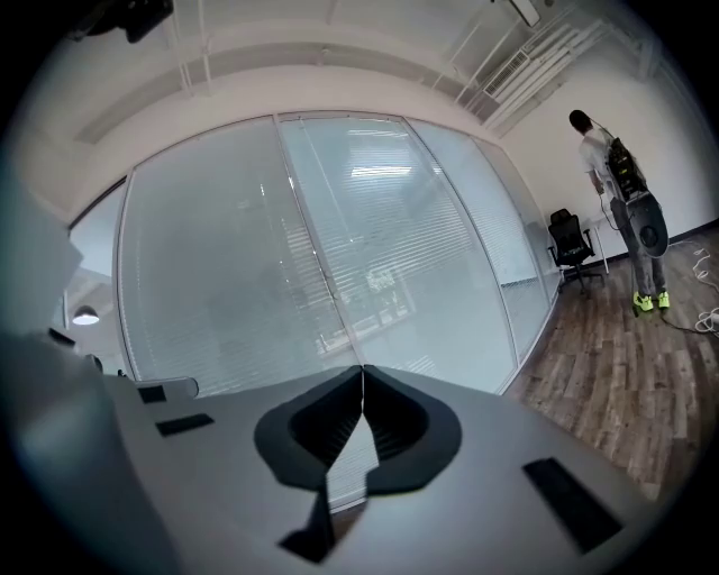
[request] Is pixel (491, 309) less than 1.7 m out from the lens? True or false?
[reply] true
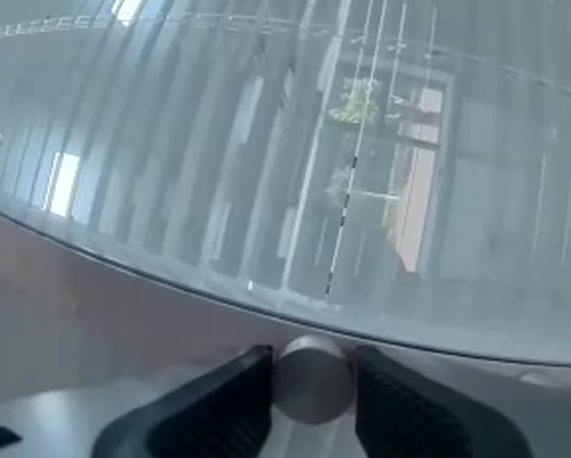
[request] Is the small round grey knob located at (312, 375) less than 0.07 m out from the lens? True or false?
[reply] false
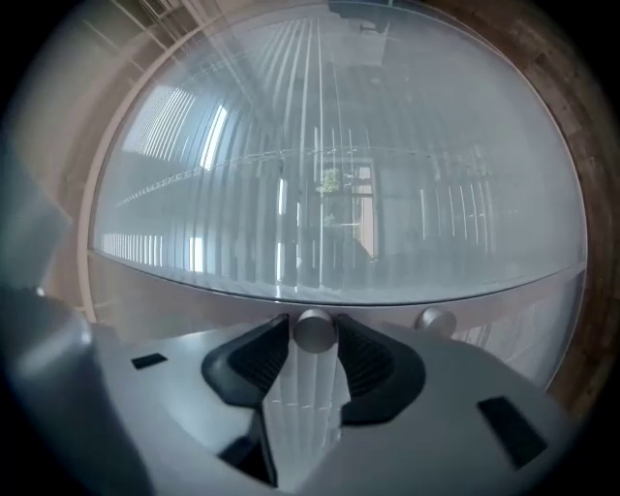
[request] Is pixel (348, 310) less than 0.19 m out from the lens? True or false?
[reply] true
